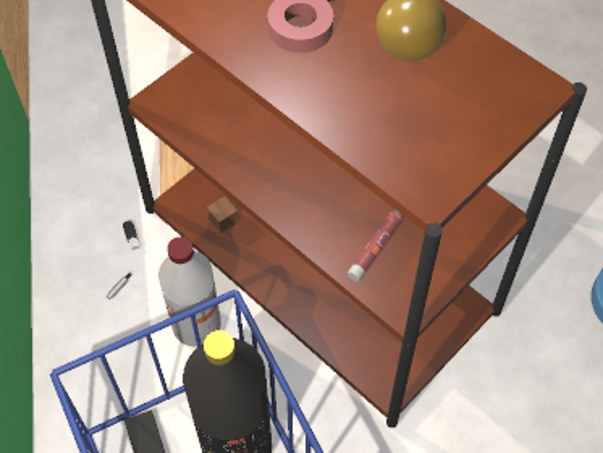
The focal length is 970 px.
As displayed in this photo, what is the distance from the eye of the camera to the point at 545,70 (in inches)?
36.29

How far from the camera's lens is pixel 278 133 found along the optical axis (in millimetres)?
1173

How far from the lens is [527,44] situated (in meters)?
1.574

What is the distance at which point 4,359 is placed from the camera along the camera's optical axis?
1.760 meters

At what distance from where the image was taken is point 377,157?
0.869 m

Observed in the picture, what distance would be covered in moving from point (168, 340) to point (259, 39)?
512 millimetres

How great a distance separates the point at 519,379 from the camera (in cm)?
127.3

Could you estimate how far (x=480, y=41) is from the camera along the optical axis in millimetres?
941

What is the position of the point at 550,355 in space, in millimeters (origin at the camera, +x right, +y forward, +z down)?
(333, 1290, 172)

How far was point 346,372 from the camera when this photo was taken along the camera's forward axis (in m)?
1.262

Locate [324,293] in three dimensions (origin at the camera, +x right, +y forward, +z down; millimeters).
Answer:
(31, 1321, 91)

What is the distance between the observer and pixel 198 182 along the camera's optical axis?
1417mm

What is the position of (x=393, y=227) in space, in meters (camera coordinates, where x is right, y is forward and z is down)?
(0.104, 1.088, 0.001)
